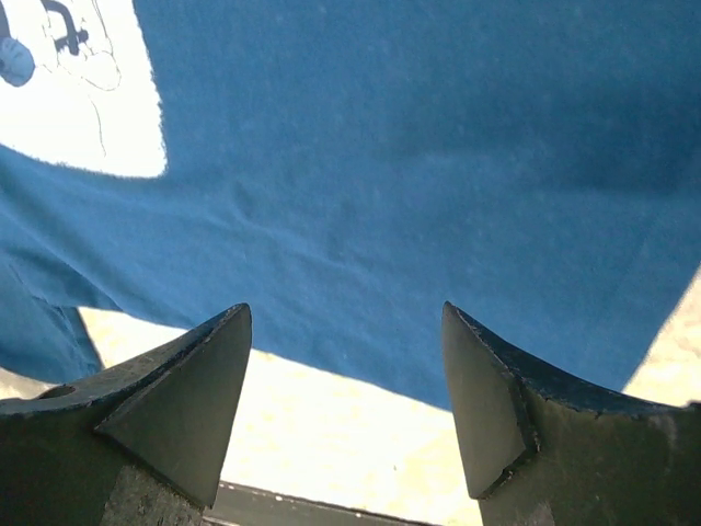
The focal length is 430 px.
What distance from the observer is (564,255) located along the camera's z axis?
0.198 m

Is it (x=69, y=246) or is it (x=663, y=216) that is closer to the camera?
(x=663, y=216)

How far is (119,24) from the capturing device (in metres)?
0.200

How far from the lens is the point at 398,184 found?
20.3cm

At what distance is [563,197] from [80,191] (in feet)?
0.889

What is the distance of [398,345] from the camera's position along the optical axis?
0.257 meters

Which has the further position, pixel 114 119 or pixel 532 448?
pixel 114 119

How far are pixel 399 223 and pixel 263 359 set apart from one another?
153 millimetres

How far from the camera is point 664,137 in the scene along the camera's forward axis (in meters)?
0.163

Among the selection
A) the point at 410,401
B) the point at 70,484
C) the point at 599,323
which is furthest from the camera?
the point at 410,401

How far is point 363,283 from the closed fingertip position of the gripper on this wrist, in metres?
0.090

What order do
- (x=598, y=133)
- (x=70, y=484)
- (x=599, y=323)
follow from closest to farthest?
1. (x=70, y=484)
2. (x=598, y=133)
3. (x=599, y=323)

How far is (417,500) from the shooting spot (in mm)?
341

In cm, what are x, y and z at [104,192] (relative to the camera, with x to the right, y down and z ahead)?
(-15.3, -4.1, 25.7)

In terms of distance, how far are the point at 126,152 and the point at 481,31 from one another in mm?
194

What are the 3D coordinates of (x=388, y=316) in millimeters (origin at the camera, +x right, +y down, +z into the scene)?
(16, 32, 247)

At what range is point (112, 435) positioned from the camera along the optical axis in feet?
0.220

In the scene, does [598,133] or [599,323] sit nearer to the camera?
[598,133]

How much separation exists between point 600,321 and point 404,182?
119 mm

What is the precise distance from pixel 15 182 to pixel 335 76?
0.753 ft

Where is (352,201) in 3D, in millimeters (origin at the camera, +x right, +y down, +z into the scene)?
(-4, -30, 214)

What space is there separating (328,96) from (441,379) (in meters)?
0.174

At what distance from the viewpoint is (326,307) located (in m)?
0.255

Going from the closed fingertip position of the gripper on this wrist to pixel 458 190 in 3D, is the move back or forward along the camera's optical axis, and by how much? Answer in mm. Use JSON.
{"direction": "forward", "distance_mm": 47}

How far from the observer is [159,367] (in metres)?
0.090

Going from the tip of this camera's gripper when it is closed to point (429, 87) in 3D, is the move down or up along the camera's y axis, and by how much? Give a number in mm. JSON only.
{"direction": "up", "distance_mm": 90}

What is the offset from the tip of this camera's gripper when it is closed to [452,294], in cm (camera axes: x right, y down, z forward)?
(5.4, -0.1, 7.7)
